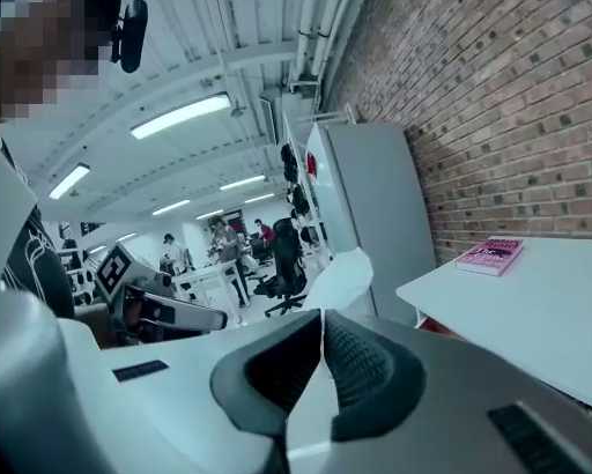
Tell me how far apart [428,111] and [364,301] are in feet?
3.90

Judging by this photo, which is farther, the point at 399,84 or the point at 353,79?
the point at 353,79

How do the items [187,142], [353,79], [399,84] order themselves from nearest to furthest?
[399,84]
[353,79]
[187,142]

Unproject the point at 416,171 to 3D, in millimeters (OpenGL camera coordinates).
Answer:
(821, 442, -966)

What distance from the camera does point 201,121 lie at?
2292mm

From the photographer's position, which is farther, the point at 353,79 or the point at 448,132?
the point at 353,79

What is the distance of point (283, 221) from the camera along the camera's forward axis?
1.99 metres

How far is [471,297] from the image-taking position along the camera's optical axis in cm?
32.6

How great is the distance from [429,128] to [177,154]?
3.93 m

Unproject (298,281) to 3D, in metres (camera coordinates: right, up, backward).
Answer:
(0.029, -0.525, -2.038)

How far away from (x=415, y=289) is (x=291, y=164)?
5.417ft

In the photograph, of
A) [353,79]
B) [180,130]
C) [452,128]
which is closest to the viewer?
[452,128]

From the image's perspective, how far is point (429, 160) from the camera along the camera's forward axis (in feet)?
2.72

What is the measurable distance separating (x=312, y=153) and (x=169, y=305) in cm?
110.5

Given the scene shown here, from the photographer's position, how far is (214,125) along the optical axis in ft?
8.17

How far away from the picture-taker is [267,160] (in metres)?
3.59

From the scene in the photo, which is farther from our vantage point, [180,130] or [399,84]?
[180,130]

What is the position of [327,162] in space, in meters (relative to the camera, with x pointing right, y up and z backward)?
(0.163, 0.395, -0.856)

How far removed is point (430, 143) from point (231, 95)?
248.5cm

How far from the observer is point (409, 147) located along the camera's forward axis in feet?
3.13

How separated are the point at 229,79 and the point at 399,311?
2913 mm

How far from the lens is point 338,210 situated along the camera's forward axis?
0.93 metres

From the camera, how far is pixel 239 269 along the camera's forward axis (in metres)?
2.91
